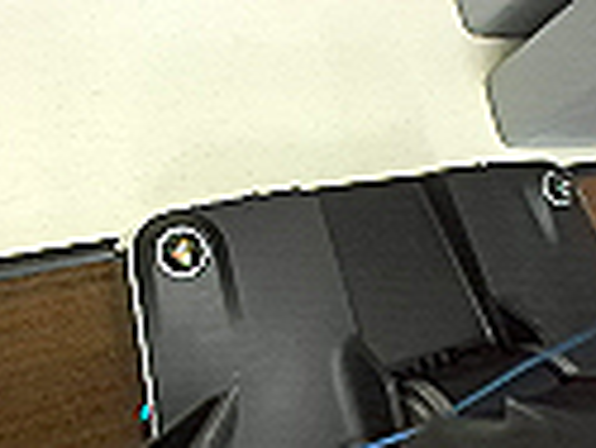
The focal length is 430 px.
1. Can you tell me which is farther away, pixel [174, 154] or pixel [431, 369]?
pixel [174, 154]
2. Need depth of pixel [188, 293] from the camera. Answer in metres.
0.455 m
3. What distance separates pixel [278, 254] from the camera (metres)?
0.495 m
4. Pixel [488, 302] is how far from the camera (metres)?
0.551 m
